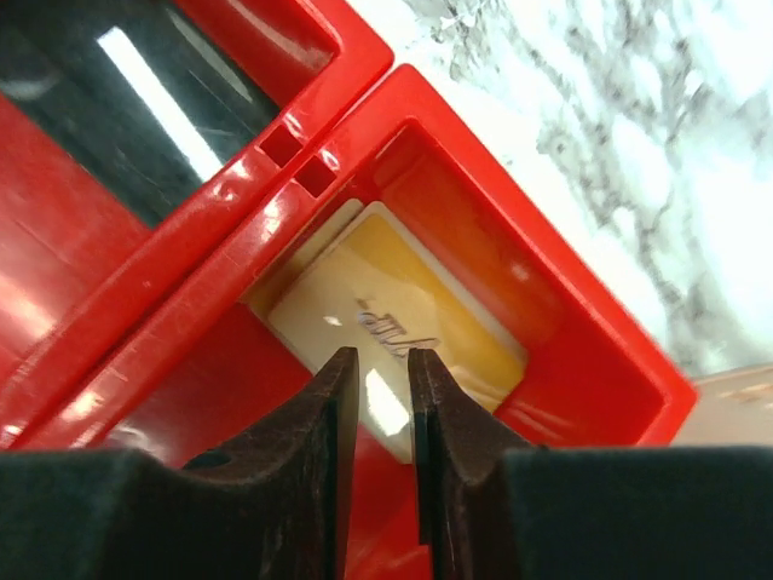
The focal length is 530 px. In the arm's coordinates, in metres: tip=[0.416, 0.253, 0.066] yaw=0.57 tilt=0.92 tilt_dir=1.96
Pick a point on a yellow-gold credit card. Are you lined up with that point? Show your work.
Yellow-gold credit card: pixel (378, 300)
Going straight down, the gripper lands at: (358, 344)
Offset right in the image ≈ 0.005 m
Offset up in the image ≈ 0.017 m
Image right, in the arm's axes = (cos(yaw), sin(yaw)) = (cos(0.57), sin(0.57)) = (0.842, 0.540)
Image up, in the arm's axes = (-sin(yaw), cos(yaw)) = (-0.540, 0.842)
Move = offset right * image right + offset up * image up = 0.005 * (0.842, 0.540) + 0.017 * (-0.540, 0.842) = (-0.005, 0.017) m
New position = tip + move = (0.416, 0.253) + (-0.005, 0.017) = (0.411, 0.270) m
Length of the move = sqrt((-0.005)^2 + 0.017^2) = 0.018 m
Lined up (within 0.02 m)? 0.018 < 0.02, so yes
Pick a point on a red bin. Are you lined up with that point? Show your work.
Red bin: pixel (36, 270)
Going straight down, the gripper lands at: (358, 344)
Offset right in the image ≈ -0.106 m
Offset up in the image ≈ 0.027 m
Image right, in the arm's axes = (cos(yaw), sin(yaw)) = (cos(0.57), sin(0.57)) = (0.842, 0.540)
Image up, in the arm's axes = (-sin(yaw), cos(yaw)) = (-0.540, 0.842)
Move = offset right * image right + offset up * image up = -0.106 * (0.842, 0.540) + 0.027 * (-0.540, 0.842) = (-0.104, -0.035) m
New position = tip + move = (0.416, 0.253) + (-0.104, -0.035) = (0.312, 0.218) m
Length of the move = sqrt((-0.104)^2 + (-0.035)^2) = 0.110 m
Lined up (within 0.02 m)? 0.110 >= 0.02, so no
